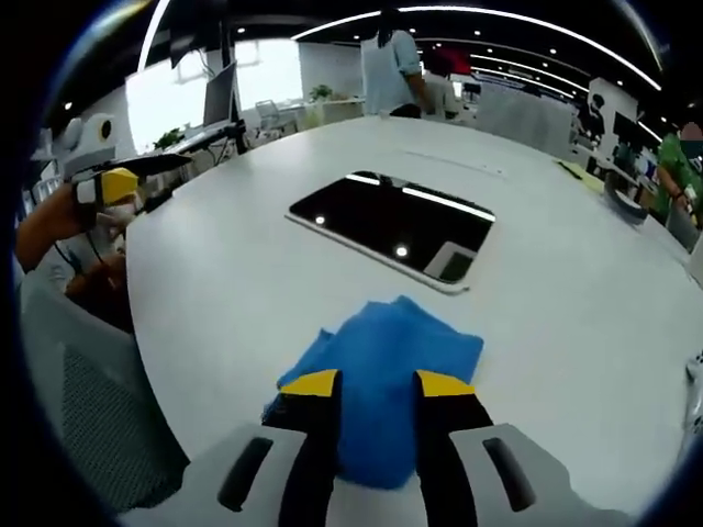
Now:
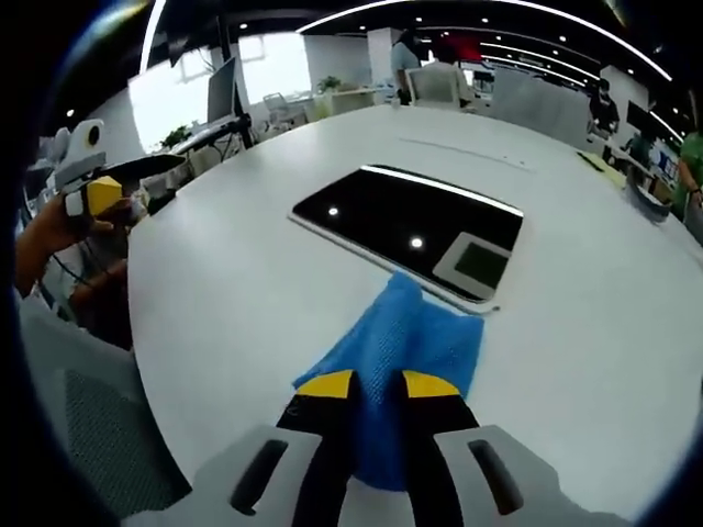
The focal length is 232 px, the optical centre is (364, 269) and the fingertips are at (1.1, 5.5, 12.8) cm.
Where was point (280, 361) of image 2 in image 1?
[273, 353]
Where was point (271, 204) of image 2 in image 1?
[267, 205]
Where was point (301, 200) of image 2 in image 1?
[297, 201]
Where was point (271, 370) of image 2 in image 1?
[265, 362]
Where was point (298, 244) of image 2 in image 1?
[293, 242]
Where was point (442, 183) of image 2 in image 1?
[421, 190]
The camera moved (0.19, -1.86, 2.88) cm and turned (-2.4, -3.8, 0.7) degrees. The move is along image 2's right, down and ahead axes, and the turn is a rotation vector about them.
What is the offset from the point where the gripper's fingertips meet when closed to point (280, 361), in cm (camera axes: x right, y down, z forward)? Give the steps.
Same point in image 1: (273, 353)
Lens distortion: too large to triangulate
Estimated depth ≈ 13.8 cm
Right of the camera ≈ -5.6 cm
Down from the camera ≈ 6.1 cm
From the fingertips = (right, down, depth) − fingertips = (-5.6, 6.1, 13.8) − (1.1, 5.5, 12.8) = (-6.7, 0.6, 1.0) cm
Is that point where the fingertips would close? no
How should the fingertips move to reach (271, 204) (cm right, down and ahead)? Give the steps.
Same point in image 1: (267, 205)
Lens distortion: too large to triangulate
Estimated depth ≈ 28.7 cm
Right of the camera ≈ -12.6 cm
Down from the camera ≈ -8.7 cm
From the fingertips = (right, down, depth) − fingertips = (-12.6, -8.7, 28.7) − (1.1, 5.5, 12.8) = (-13.7, -14.2, 15.9) cm
Is that point where the fingertips would close? no
